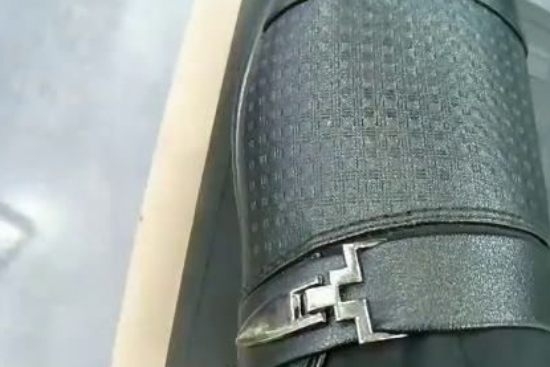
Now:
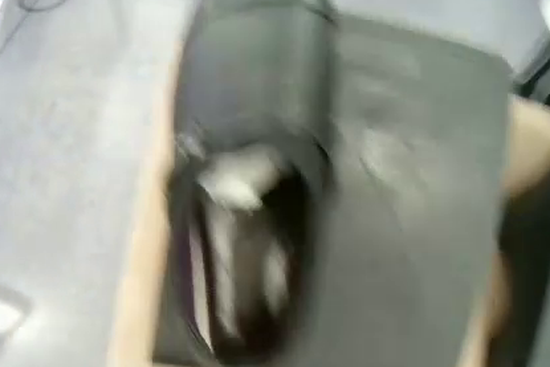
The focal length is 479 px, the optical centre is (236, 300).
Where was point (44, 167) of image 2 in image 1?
[54, 79]
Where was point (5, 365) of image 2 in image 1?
[4, 288]
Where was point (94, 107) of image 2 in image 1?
[113, 17]
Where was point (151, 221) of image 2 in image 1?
[167, 204]
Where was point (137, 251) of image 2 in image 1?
[146, 240]
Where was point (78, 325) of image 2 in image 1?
[83, 250]
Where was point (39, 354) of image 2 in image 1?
[39, 278]
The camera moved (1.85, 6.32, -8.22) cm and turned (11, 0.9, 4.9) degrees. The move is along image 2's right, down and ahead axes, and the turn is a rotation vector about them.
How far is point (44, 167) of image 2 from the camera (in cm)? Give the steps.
Same point in image 1: (54, 79)
Lens distortion: too large to triangulate
Estimated depth ~ 127.1 cm
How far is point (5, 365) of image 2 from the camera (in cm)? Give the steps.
Same point in image 1: (4, 288)
Lens distortion: too large to triangulate
Estimated depth ~ 123.9 cm
